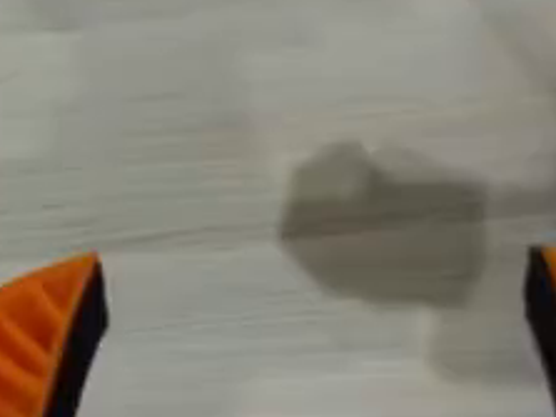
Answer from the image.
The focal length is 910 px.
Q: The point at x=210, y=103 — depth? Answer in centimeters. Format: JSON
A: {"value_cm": 36}
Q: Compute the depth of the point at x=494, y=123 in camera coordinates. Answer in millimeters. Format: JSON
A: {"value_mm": 331}
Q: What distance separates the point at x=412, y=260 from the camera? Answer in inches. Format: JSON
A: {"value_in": 14}
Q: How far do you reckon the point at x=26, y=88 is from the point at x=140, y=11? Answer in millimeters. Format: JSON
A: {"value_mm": 58}
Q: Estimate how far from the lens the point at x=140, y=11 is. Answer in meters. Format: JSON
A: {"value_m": 0.36}
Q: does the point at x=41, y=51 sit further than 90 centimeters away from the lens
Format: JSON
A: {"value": false}
